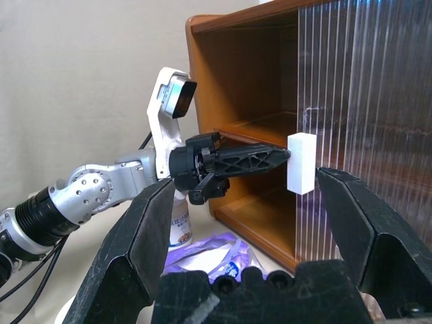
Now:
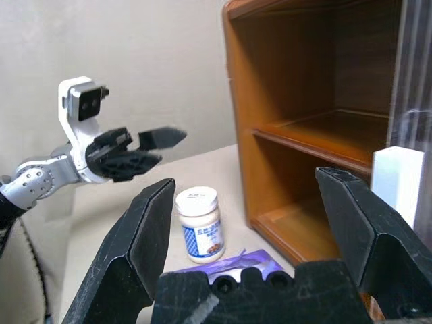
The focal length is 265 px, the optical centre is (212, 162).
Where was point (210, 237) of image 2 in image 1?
[181, 227]
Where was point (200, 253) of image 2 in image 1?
[172, 243]
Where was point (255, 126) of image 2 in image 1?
[216, 127]
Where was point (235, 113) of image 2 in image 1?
[199, 115]
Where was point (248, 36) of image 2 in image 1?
[208, 48]
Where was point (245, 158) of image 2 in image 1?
hidden
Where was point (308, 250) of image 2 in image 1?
[266, 231]
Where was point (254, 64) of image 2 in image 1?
[214, 72]
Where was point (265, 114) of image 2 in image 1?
[224, 116]
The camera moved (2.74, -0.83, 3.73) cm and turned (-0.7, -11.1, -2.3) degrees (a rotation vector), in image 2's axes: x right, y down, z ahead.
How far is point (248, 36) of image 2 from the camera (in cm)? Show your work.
In image 1: (208, 48)
Lens distortion: small
Corrected for the turn = (208, 48) rotated by (0.7, 11.1, 2.3) degrees = (265, 43)
Disparity in x = 265 - 248 = 17 px
Pixels from centre = 265 - 212 = 53 px
Depth = (focal length * move right - pixels from centre * move ahead) / disparity = (265 * 2.74 - 53 * 3.73) / 17 = (726.1 - 197.69) / 17 = 528.41 / 17 = 31.1 cm
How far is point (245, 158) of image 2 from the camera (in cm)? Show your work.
In image 1: hidden, so can't triangulate
Estimated depth: about 36.1 cm
